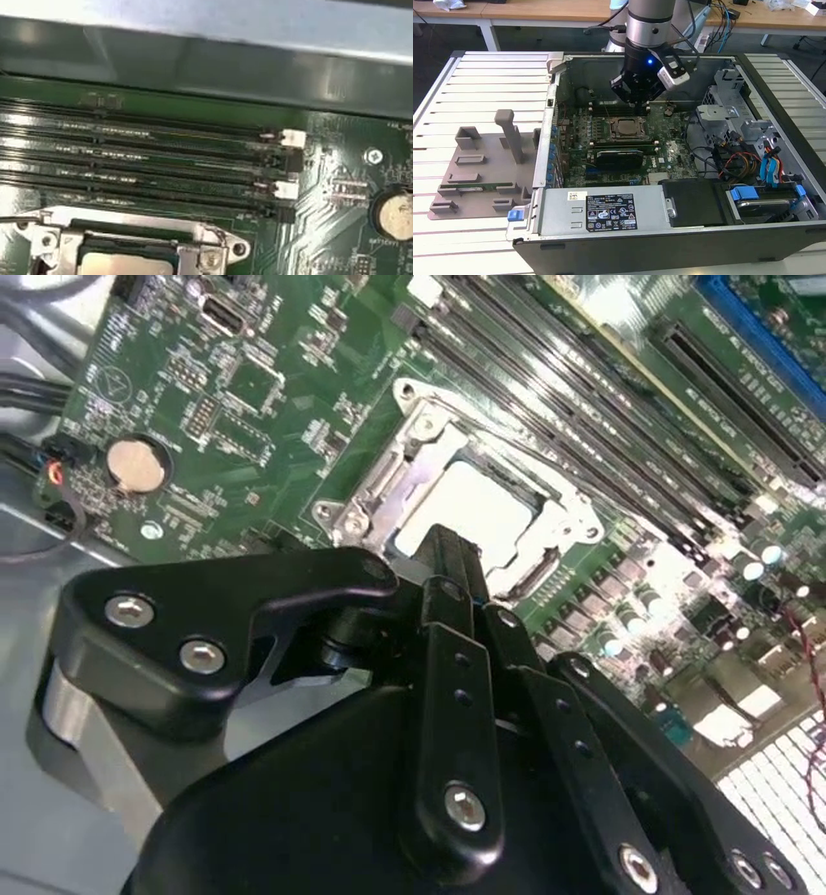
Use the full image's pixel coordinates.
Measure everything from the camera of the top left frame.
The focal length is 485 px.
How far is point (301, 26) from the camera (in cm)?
6.0
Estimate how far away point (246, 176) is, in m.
0.208
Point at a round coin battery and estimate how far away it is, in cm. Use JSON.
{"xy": [401, 215], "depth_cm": 20.5}
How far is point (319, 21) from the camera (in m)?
0.060
